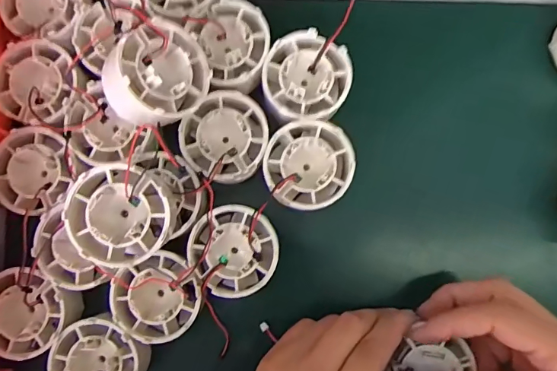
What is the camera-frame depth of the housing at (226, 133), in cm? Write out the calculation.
Edge pixels: (223, 90), (224, 184)
Actual span parallel to the image plane ≈ 5.6 cm
Apparent span = sqrt((224 - 223)^2 + (184 - 90)^2) = 94 px
Focal length ≈ 440 px
Distance = focal length * actual span / apparent span = 440 * 5.6 / 94 = 26.2 cm
